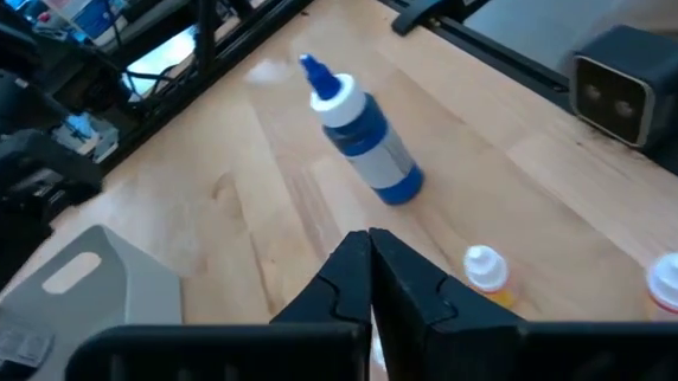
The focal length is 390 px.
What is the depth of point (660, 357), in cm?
3.6
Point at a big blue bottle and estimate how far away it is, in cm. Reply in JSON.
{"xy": [364, 149], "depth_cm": 21.5}
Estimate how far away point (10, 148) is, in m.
0.20
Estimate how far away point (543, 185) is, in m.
0.21
